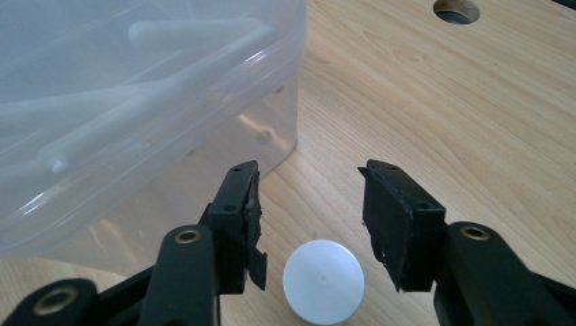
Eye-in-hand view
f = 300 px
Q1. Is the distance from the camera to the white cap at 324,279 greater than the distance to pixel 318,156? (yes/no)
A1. no

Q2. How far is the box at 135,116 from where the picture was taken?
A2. 4.5 in

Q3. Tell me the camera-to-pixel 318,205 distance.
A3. 8.7 in

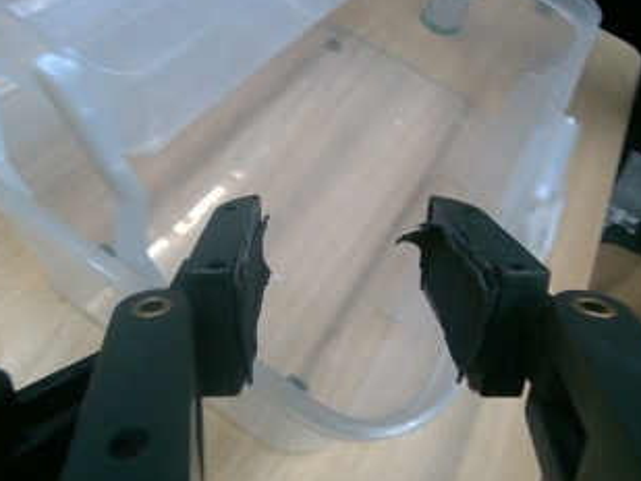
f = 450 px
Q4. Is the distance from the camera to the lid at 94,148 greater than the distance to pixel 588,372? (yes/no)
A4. yes

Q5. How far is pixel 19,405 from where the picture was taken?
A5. 2.5 in

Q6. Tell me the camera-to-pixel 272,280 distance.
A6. 9.8 in

